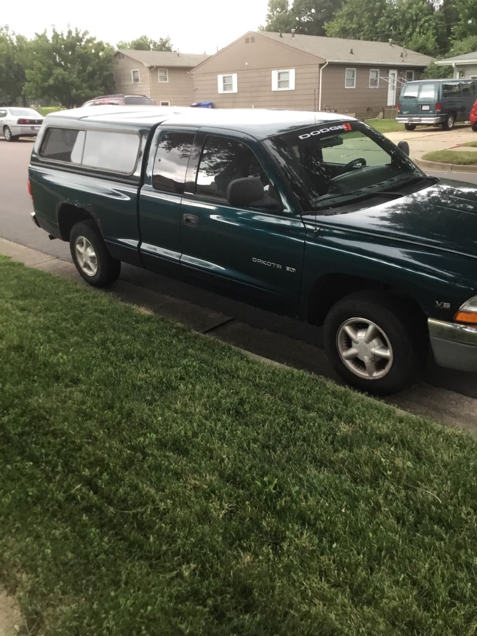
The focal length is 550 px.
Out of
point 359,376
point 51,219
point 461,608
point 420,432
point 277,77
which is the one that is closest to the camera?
point 461,608

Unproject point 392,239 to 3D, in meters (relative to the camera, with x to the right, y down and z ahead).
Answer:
(0.97, -0.49, 3.45)

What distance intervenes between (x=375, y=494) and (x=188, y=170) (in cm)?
306

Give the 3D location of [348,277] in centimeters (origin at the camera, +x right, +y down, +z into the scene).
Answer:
(76, -28, 378)

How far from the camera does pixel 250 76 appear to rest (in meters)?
32.7

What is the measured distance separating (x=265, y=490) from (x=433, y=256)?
1692 millimetres

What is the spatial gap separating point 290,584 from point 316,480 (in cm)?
65

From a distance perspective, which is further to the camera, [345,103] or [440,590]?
[345,103]

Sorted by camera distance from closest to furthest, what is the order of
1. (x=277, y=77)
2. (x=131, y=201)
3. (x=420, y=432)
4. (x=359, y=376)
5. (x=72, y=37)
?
1. (x=420, y=432)
2. (x=359, y=376)
3. (x=131, y=201)
4. (x=277, y=77)
5. (x=72, y=37)

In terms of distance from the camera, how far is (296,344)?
15.5 feet

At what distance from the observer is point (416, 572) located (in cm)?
224

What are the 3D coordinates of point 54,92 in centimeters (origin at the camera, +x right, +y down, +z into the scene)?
(-1485, -1817, 4403)

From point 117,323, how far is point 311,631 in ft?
10.9

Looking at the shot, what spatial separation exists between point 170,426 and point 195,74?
120 feet

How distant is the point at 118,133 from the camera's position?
5254 mm

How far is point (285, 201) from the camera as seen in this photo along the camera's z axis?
12.9ft

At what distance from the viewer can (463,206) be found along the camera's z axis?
3.85 metres

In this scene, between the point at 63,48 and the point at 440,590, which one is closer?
the point at 440,590

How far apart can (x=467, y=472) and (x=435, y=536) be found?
0.52 meters

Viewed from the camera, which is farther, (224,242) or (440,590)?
(224,242)

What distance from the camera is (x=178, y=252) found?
4.83 metres

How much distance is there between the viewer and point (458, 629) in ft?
6.64

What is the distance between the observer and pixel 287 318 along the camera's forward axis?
527 centimetres
